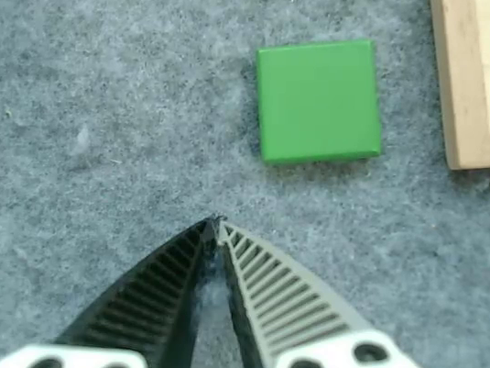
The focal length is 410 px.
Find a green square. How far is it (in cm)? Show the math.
Location: (318, 100)
Edge pixels: (258, 104), (377, 98)
Span in the image = √((377 - 258)² + (104 - 98)²) = 119 px
True span ≈ 3.5 cm
Distance from the camera = focal length × true span / span in the image = 410 × 3.5 / 119 = 12.1 cm
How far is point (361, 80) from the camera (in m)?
0.121
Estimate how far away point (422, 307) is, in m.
0.124
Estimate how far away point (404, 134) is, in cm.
12.8
